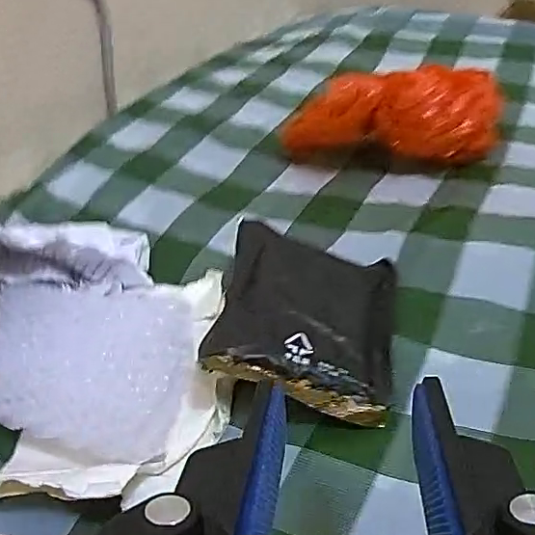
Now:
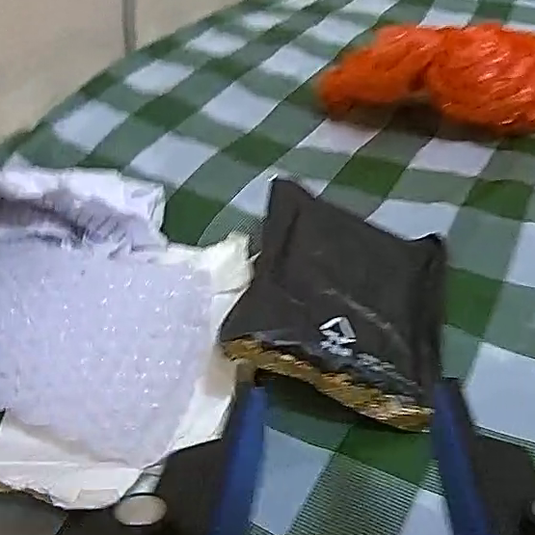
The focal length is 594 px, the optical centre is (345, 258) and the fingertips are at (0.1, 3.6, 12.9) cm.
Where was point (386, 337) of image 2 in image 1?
[341, 348]
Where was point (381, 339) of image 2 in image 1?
[336, 350]
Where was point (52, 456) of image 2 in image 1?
[63, 466]
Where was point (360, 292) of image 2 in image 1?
[318, 312]
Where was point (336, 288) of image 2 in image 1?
[297, 309]
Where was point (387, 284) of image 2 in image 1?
[343, 305]
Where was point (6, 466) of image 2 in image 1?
[24, 475]
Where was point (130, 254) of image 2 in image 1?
[122, 293]
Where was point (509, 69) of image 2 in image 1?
[449, 106]
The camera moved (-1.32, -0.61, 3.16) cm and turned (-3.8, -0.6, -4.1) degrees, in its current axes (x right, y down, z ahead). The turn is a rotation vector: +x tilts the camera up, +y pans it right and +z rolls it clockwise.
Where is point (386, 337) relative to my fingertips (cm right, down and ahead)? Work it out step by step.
Same point in image 1: (341, 348)
Lens distortion: small
With the camera's turn undone = (341, 348) rotated by (3.8, 0.6, 4.1) degrees = (342, 308)
Shift in x = 342 − 386 = -44 px
Pixels from centre = 342 − 345 = -3 px
Depth = (focal length × move right − pixels from centre × move ahead) ÷ shift = (594 × (-1.32) − (-3) × 3.16) ÷ (-44) = (-784.08 − (-9.48)) ÷ (-44) = -774.6 ÷ (-44) = 17.6 cm
Right of the camera = (x − centre x) × depth ÷ focal length = (386 − 345) × 17.6 ÷ 594 = 1.2 cm
Down from the camera = (y − centre y) × depth ÷ focal length = (337 − 258) × 17.6 ÷ 594 = 2.3 cm
Offset = (right, down, depth) − fingertips = (1.2, 2.3, 17.6) − (0.1, 3.6, 12.9) = (1.1, -1.3, 4.7) cm
Is that point where the fingertips would close? no
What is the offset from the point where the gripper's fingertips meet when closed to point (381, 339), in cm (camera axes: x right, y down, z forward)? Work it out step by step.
Same point in image 1: (336, 350)
Lens distortion: small
With the camera's turn undone = (336, 350) rotated by (3.8, 0.6, 4.1) degrees = (337, 309)
Shift in x = 337 − 381 = -44 px
Pixels from centre = 337 − 345 = -8 px
Depth = (focal length × move right − pixels from centre × move ahead) ÷ shift = (594 × (-1.32) − (-8) × 3.16) ÷ (-44) = (-784.08 − (-25.28)) ÷ (-44) = -758.8 ÷ (-44) = 17.2 cm
Right of the camera = (x − centre x) × depth ÷ focal length = (381 − 345) × 17.2 ÷ 594 = 1.0 cm
Down from the camera = (y − centre y) × depth ÷ focal length = (339 − 258) × 17.2 ÷ 594 = 2.3 cm
Offset = (right, down, depth) − fingertips = (1.0, 2.3, 17.2) − (0.1, 3.6, 12.9) = (0.9, -1.3, 4.3) cm
Is that point where the fingertips would close? no
